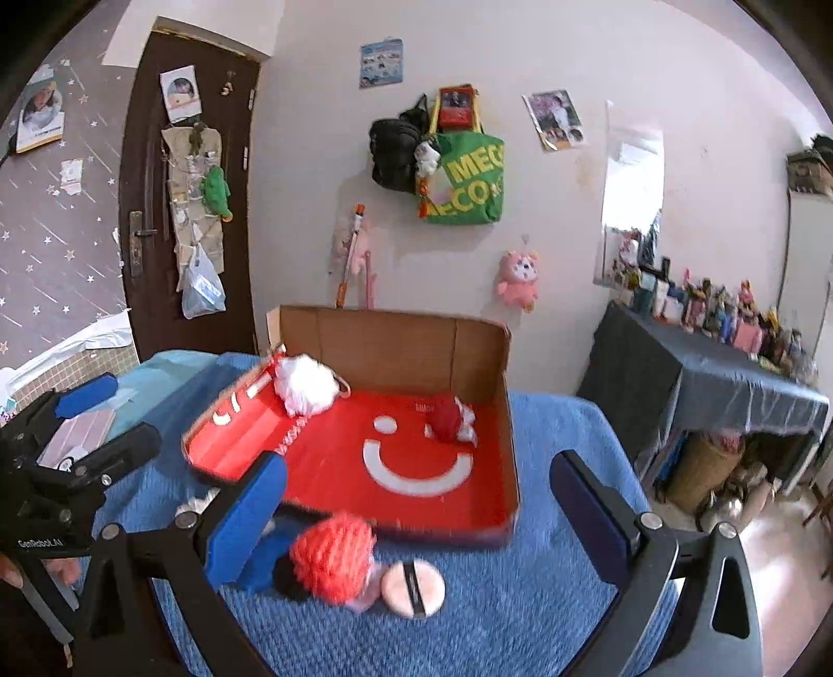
Prompt: Give your best guess for how wide the white bath puff seen at <304, 385> is. Roughly is fine.
Response: 9 cm

Prompt: What's the camera's distance to the pink powder puff seen at <413, 580>? Roughly is fine.
Response: 22 cm

Prompt: In this image, which is closer: the red plush toy or the orange-red puff seen at <333, 554>?
Response: the orange-red puff

